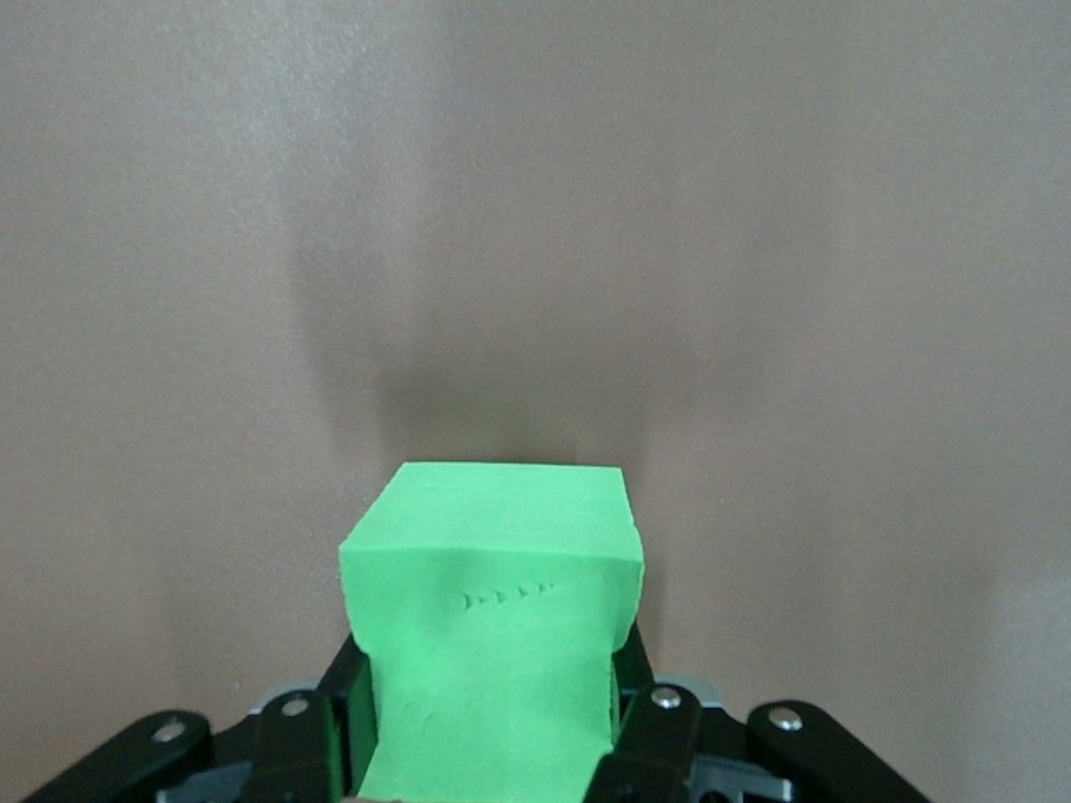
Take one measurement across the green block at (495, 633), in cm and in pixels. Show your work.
True size: about 5.6 cm
Edges: (353, 633), (626, 633)
Size in pixels = 626 - 353 = 273 px
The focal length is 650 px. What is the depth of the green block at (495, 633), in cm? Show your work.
Distance from the camera = focal length * true size / size in pixels = 650 * 5.6 / 273 = 13.3 cm
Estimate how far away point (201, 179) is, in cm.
16.5
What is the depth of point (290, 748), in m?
0.100
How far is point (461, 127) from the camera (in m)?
0.168
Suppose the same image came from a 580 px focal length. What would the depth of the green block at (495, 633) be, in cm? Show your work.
Distance from the camera = focal length * true size / size in pixels = 580 * 5.6 / 273 = 11.9 cm
